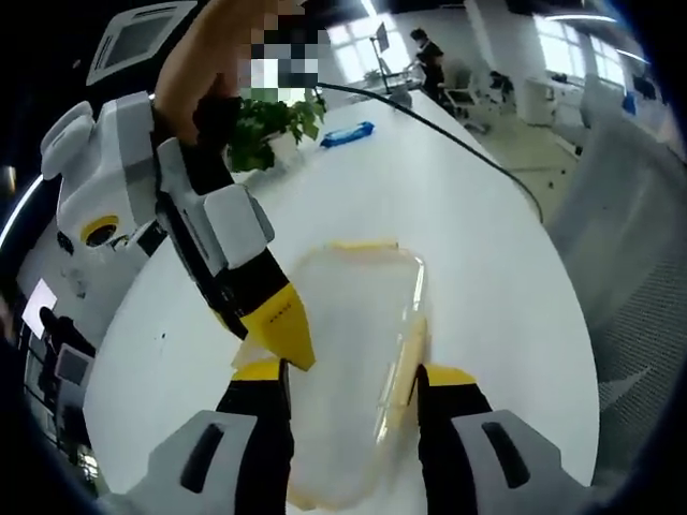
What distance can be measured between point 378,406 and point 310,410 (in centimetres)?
5.9

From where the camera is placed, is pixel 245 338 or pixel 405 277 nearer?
pixel 245 338

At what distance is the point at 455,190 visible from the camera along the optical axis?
30.9 centimetres

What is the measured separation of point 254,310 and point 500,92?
4.489 meters

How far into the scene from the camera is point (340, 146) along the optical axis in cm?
64.6

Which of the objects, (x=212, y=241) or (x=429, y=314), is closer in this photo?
(x=212, y=241)

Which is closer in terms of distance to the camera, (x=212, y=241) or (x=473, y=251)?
(x=212, y=241)

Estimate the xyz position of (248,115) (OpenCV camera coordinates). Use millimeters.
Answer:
(-276, -384, 483)

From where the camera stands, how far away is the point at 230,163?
593 millimetres

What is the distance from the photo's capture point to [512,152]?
1.789 meters

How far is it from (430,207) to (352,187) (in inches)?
6.64

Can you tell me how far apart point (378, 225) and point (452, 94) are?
271.8 cm

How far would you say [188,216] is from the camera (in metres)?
0.076

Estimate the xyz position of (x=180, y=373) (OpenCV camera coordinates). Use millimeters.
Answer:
(-243, 167, 226)

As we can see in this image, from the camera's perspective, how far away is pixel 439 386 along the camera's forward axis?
7.5cm

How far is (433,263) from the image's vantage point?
232mm

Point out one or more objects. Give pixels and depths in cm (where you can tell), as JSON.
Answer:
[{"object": "plant", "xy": [274, 127], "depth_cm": 53.8}, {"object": "clear plastic food container", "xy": [349, 365]}, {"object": "yellow latch", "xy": [363, 246]}, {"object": "white table", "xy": [472, 247], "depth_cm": 22.8}]

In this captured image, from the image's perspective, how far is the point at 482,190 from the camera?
29.0 centimetres
